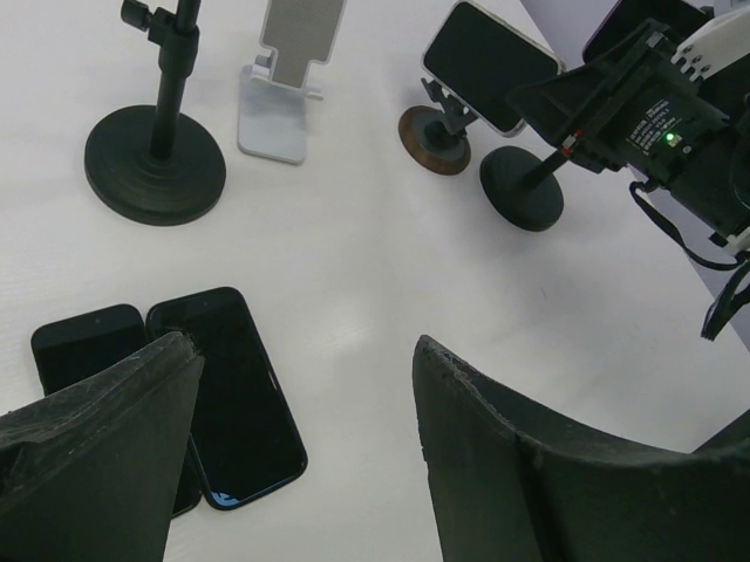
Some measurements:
If the gripper moved left, as seen from its wrist camera, would that carry it toward the black phone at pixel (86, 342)?
yes

If the goal is to get the black phone nearer the photo's vertical midline, should I tap its right or left side?
left

